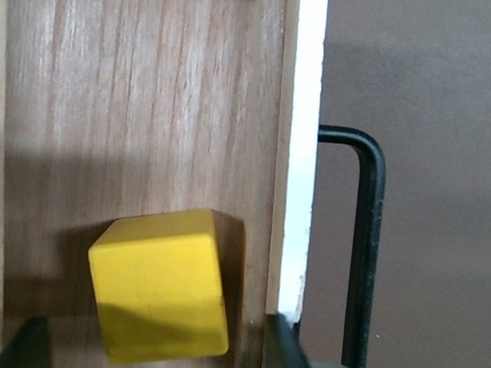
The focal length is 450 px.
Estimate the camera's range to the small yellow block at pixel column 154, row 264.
Approx. 6.5 in
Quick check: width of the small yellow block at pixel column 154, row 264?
Approx. 1.9 in
